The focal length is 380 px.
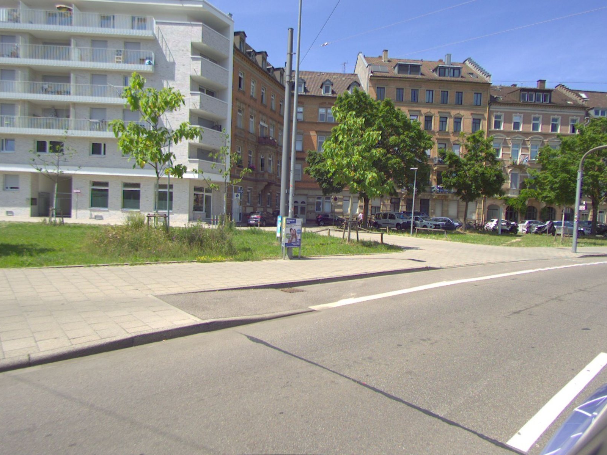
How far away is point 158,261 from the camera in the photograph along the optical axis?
9.42 metres

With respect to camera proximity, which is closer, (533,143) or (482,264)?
(482,264)

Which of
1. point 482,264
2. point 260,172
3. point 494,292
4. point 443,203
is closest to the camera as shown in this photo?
point 494,292

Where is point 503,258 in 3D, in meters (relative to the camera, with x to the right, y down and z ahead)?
(8.10, 1.22, 15.76)

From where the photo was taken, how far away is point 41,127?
2997 centimetres

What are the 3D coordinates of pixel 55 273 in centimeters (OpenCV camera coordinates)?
(-495, 88, 727)

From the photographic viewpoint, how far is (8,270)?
7.13 meters

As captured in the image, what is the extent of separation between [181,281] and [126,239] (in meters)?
4.03

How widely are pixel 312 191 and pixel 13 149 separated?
31.0m

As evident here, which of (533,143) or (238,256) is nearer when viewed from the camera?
(238,256)

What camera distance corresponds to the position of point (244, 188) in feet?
126

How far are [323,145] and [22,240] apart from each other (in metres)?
12.7

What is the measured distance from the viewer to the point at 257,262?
10500 mm

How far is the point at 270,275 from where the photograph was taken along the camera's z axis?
885cm

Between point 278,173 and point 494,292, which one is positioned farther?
point 278,173

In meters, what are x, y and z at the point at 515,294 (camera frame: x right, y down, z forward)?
(4.41, 1.35, 8.13)

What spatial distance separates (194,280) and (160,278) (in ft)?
2.25

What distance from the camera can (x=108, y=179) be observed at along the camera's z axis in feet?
104

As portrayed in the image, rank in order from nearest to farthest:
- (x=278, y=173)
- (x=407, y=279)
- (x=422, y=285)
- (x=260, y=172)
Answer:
(x=422, y=285)
(x=407, y=279)
(x=260, y=172)
(x=278, y=173)

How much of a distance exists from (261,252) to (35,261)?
6.35 metres

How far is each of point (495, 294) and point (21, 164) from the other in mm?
36291

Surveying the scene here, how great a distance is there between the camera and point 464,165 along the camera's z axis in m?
33.7

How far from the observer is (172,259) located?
9.68m
